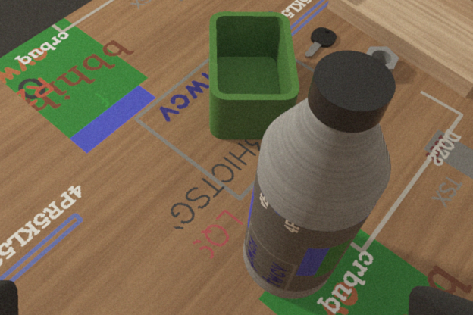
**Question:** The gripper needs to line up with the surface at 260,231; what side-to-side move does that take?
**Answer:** About 2.4 centimeters right.

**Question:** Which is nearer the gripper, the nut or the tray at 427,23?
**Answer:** I'd say the nut.

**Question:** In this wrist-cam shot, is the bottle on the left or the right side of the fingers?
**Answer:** Going by the photo, right.

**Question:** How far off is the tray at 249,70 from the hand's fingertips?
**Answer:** 29.8 centimeters away.

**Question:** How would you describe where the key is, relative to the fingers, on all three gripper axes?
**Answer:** You'd move 9.3 centimeters right, 10.2 centimeters up and 31.2 centimeters forward.

